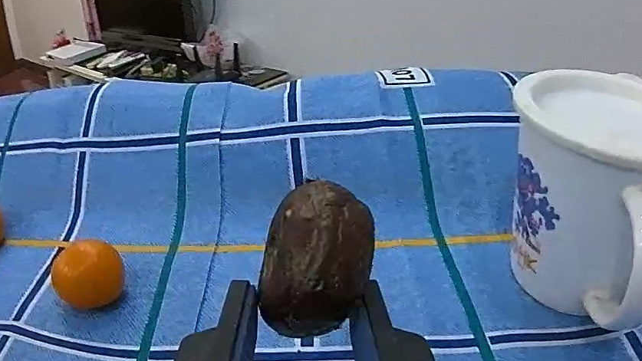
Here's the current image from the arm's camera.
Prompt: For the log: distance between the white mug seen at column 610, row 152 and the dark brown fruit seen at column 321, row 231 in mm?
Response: 121

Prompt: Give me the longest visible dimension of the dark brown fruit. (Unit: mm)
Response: 37

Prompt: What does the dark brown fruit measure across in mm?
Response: 25

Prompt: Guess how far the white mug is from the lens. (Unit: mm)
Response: 148

